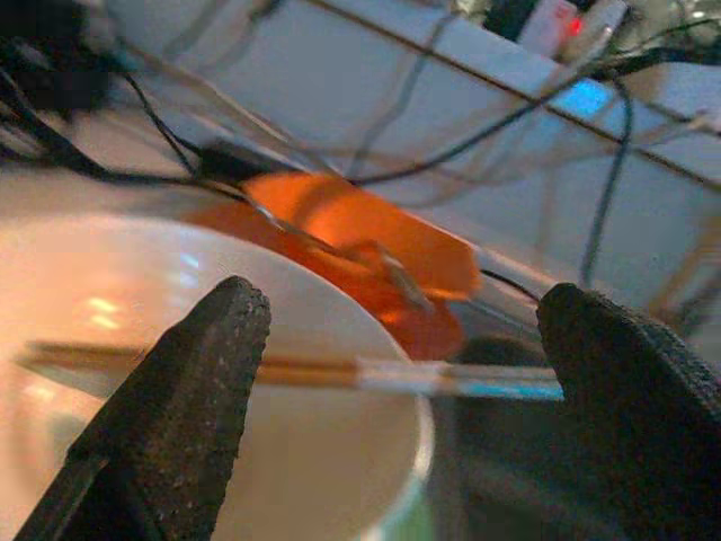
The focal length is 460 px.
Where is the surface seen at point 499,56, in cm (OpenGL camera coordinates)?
(12.6, 19.8, -42.2)

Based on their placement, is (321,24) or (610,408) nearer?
(610,408)

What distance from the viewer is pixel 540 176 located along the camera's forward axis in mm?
470

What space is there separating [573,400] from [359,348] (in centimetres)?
11.8

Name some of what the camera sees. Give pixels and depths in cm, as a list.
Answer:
- utensil (338, 371): 17.3 cm

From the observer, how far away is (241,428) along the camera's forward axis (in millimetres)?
83

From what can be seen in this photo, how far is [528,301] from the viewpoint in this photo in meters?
0.516

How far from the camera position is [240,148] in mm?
494

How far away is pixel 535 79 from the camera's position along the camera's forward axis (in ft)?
1.388

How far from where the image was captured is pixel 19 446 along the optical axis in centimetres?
15.0

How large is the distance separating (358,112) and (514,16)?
187 mm

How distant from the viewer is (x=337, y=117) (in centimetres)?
48.2

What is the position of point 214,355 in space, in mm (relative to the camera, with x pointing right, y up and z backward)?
(-24, -14, -73)

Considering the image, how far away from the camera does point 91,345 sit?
0.606ft

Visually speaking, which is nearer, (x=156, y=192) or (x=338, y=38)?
(x=156, y=192)

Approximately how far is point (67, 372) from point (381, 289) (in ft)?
0.542

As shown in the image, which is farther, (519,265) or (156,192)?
(519,265)

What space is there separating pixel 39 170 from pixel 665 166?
21.53 inches
